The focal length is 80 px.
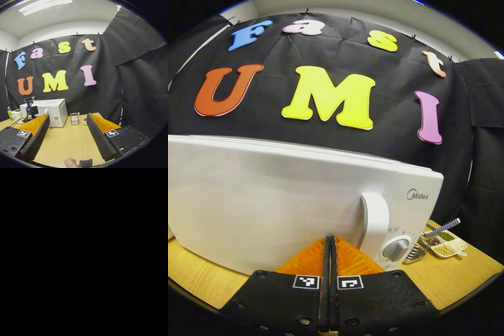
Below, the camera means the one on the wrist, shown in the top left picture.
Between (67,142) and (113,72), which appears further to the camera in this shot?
(113,72)

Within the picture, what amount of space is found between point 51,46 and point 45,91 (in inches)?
32.19

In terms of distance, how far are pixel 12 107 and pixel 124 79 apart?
1779 mm

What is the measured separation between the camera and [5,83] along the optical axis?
2.403 feet

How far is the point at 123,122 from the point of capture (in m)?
0.911

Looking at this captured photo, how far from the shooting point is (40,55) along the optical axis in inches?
37.82

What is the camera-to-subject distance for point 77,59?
39.53 inches

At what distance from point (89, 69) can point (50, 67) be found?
0.553 metres

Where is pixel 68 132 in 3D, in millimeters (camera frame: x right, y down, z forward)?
(-94, 429, 468)

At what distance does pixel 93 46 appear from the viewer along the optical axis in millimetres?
1051

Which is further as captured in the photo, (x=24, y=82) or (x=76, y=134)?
(x=24, y=82)

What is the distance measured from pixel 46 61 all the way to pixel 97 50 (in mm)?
786

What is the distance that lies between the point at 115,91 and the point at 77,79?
0.563 m

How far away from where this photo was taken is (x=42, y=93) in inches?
35.91

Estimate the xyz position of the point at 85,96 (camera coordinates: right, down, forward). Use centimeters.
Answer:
(2.6, 18.1, 96.1)

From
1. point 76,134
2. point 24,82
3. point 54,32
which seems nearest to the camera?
point 76,134

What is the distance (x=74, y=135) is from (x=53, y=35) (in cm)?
200.2

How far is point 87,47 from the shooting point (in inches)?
40.77

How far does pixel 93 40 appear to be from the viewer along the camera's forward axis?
3.496ft

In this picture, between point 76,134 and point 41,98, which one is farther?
point 41,98

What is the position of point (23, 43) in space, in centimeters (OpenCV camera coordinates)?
(-155.2, -134.7, 126.4)

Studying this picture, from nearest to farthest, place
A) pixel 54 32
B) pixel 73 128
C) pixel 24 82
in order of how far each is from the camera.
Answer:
pixel 73 128 → pixel 24 82 → pixel 54 32

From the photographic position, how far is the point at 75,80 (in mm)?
972
